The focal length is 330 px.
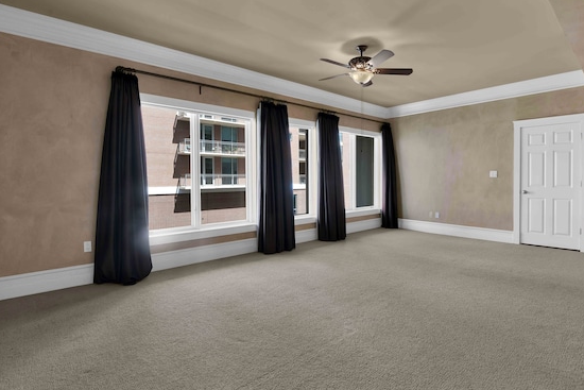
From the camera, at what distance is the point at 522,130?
5.64 m

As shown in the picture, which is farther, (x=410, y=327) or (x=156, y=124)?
(x=156, y=124)

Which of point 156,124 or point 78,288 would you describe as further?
point 156,124

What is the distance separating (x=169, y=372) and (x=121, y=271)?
7.05ft

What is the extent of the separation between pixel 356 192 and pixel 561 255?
13.5 ft

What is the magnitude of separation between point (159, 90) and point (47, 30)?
1.23 m

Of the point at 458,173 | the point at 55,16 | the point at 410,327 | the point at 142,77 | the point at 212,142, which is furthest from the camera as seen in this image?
the point at 458,173

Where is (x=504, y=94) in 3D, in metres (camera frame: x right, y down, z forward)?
(3.95, -1.87, 5.78)

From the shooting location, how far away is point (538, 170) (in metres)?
5.46

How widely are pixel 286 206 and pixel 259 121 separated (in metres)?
1.47

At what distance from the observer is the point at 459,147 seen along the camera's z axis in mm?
6564

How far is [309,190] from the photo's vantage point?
6446mm

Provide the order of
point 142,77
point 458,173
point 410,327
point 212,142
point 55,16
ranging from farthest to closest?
point 458,173 → point 212,142 → point 142,77 → point 55,16 → point 410,327

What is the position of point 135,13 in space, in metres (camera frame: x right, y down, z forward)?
(-1.60, -1.87, 3.41)

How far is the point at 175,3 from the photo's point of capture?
3.19m

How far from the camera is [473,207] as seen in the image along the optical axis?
6380 mm

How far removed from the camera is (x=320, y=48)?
4146 millimetres

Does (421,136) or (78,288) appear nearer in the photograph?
(78,288)

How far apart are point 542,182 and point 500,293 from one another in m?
3.27

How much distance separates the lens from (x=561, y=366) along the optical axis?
6.71 feet

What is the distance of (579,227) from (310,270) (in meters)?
4.52

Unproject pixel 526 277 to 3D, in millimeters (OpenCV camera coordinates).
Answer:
(2878, 1015, 3855)

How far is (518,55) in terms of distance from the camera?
14.1 feet
